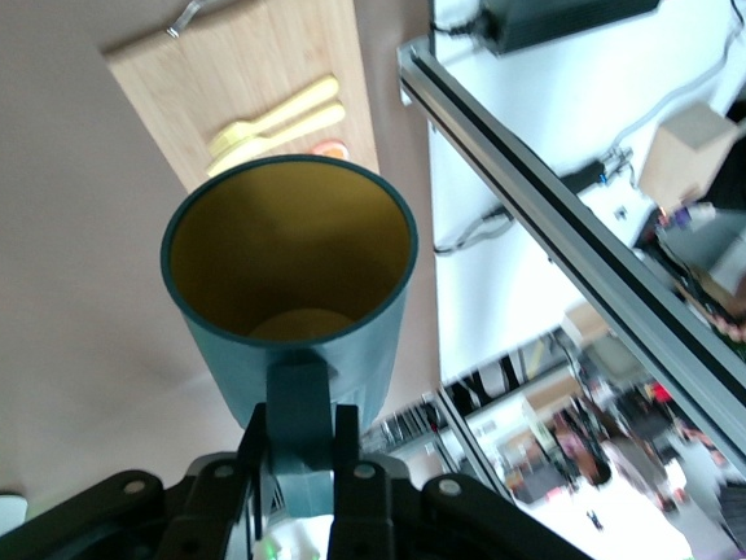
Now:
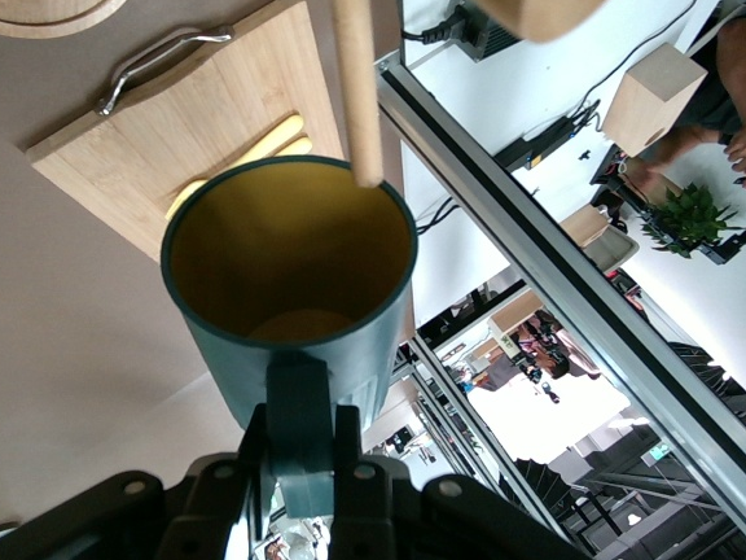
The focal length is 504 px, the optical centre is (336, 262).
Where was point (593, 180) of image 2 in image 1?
[632, 245]
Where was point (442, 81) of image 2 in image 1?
[472, 84]
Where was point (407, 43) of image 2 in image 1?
[437, 36]
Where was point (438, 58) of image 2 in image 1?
[467, 64]
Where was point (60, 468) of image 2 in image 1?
[71, 437]
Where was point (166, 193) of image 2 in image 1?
[212, 128]
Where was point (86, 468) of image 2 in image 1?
[95, 448]
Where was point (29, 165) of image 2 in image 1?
[106, 68]
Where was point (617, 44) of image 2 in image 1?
[645, 90]
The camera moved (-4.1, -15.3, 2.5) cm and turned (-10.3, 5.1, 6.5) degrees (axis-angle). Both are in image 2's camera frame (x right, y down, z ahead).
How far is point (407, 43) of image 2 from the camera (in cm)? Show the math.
Match in image 1: (437, 36)
Lens distortion: small
Without the rotation = (437, 36) rotated by (10.3, -5.1, -6.5) degrees = (365, -89)
Shift in y = -89 - 43 = -132 px
Pixels from centre = -89 - 262 = -351 px
Depth = (focal length × move down - pixels from centre × move ahead) / shift = (504 × (-15.3) - (-351) × 2.5) / (-132) = (-7711.2 - (-877.5)) / (-132) = -6833.7 / (-132) = 51.8 cm
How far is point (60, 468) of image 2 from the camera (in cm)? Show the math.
Match in image 1: (71, 437)
Lens distortion: small
Without the rotation = (71, 437) rotated by (10.3, -5.1, -6.5) degrees = (43, 377)
Shift in y = 377 - 468 = -91 px
Pixels from centre = 377 - 262 = 115 px
Depth = (focal length × move down - pixels from centre × move ahead) / shift = (504 × (-15.3) - 115 × 2.5) / (-91) = (-7711.2 - 287.5) / (-91) = -7998.7 / (-91) = 87.9 cm
